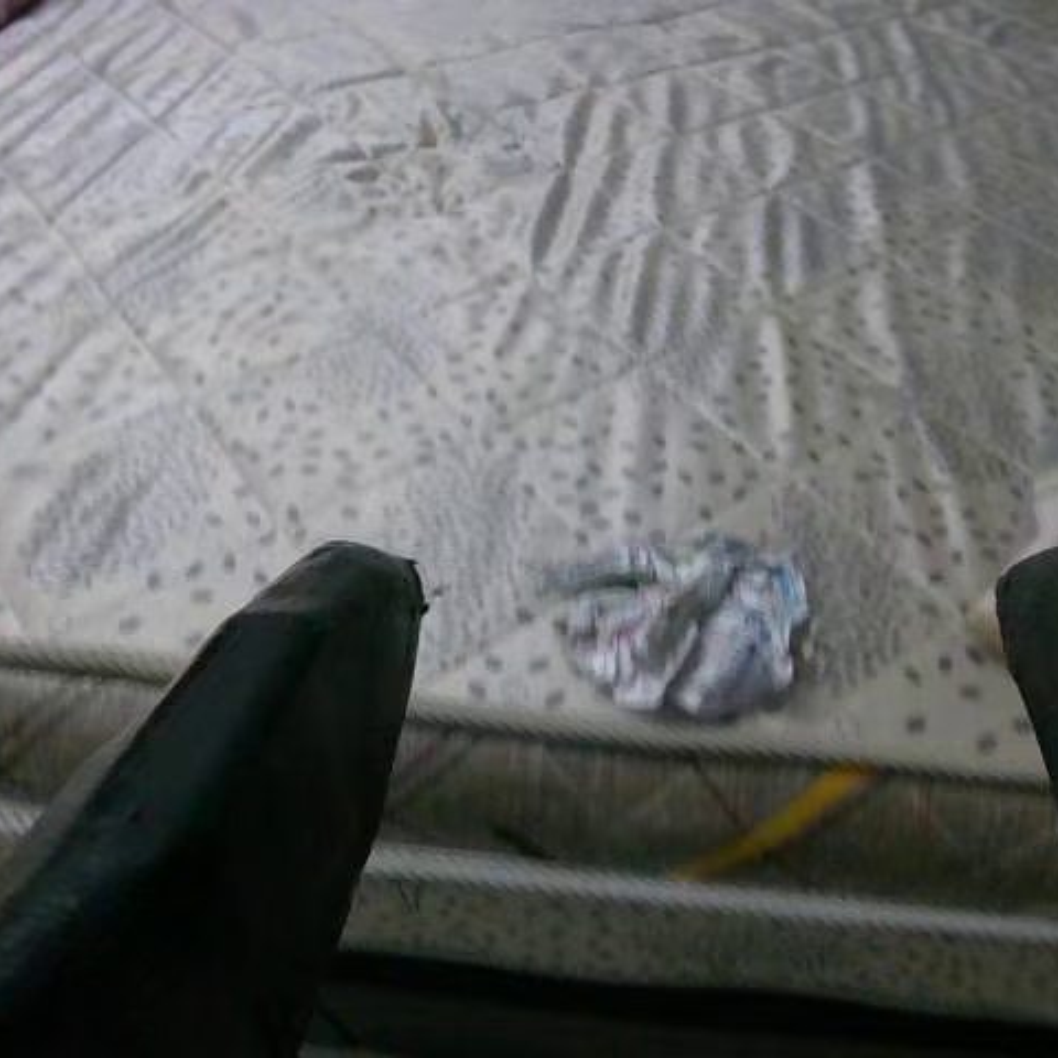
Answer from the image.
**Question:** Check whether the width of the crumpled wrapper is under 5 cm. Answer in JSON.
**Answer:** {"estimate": false}

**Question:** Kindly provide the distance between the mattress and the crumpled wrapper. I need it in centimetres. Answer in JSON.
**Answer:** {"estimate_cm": 25.1}

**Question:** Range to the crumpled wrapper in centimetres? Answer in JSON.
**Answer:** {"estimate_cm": 32.9}

